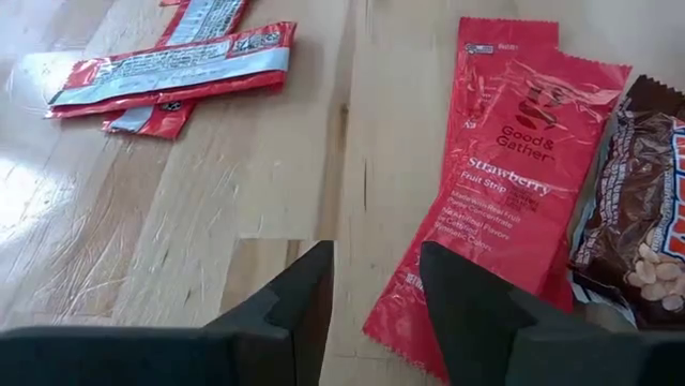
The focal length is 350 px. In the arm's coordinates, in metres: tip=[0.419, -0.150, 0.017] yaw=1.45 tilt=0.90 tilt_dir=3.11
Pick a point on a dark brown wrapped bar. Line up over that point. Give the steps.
Dark brown wrapped bar: pixel (642, 226)
Going straight down, the gripper lands at: (379, 279)
Error right in the image ≈ 0.085 m
Error up in the image ≈ 0.009 m
Image right, in the arm's axes = (cos(yaw), sin(yaw)) = (cos(1.45), sin(1.45)) = (0.121, 0.993)
Image up, in the arm's axes = (-sin(yaw), cos(yaw)) = (-0.993, 0.121)
Move = error right × image right + error up × image up = 0.085 × (0.121, 0.993) + 0.009 × (-0.993, 0.121) = (0.001, 0.085) m
Target = tip + move = (0.419, -0.150) + (0.001, 0.085) = (0.420, -0.065) m
Length of the move = √(0.001² + 0.085²) = 0.085 m
Lined up before the move (within 0.02 m)? 0.085 ≥ 0.02, so no
